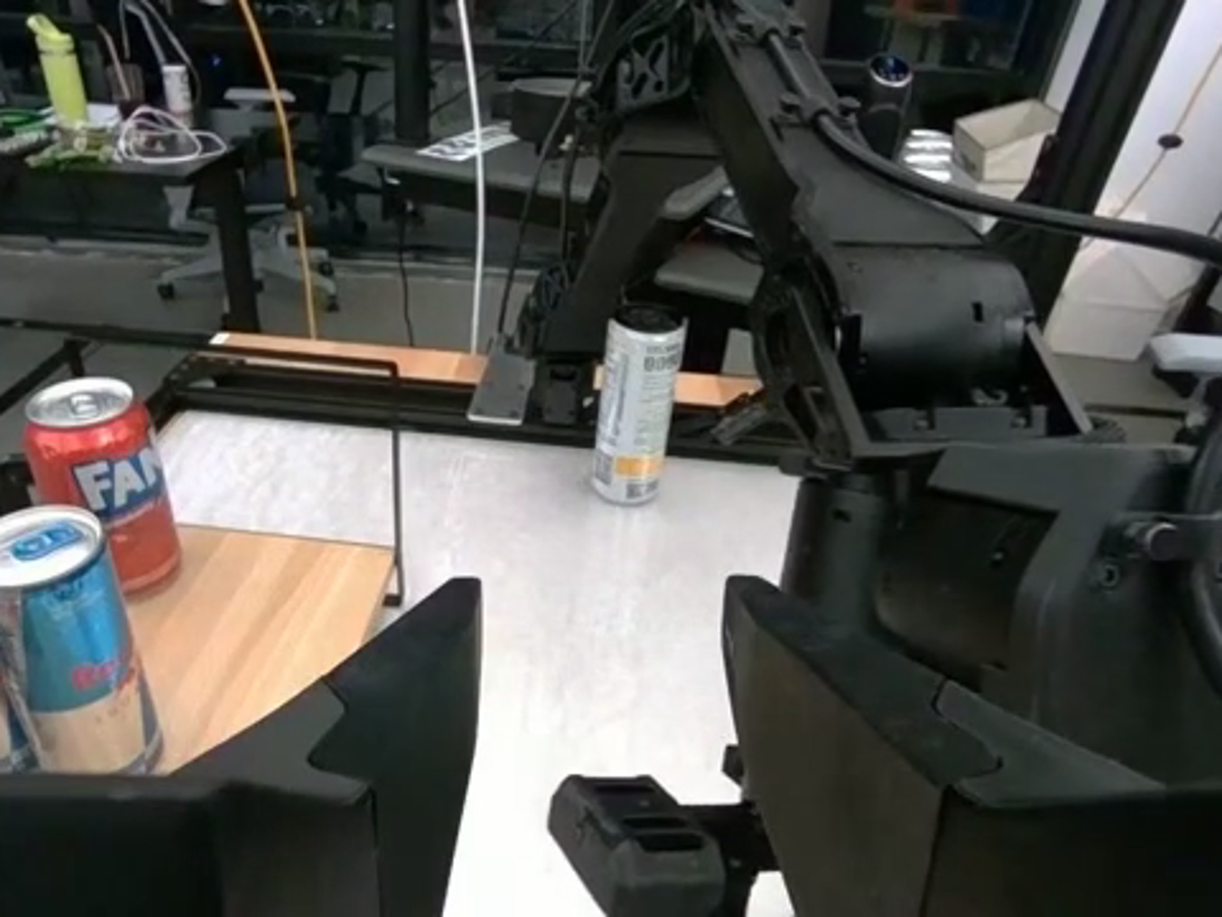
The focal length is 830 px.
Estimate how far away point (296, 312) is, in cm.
268.2
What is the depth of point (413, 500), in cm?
65.4
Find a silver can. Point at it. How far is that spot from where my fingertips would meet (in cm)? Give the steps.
Where the fingertips would meet: at (598, 610), depth ≈ 11.0 cm
Silver can: at (647, 332), depth ≈ 59.1 cm
Forward = object depth - fingertip depth = 59.1 - 11.0 = 48.1 cm
Right of the fingertips ≈ 8.0 cm
Down from the fingertips ≈ -11.5 cm
Straight-line distance = sqrt(forward^2 + right^2 + down^2) = sqrt(48.1^2 + 8.0^2 + (-11.5)^2) = 50.1 cm
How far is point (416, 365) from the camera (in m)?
0.834
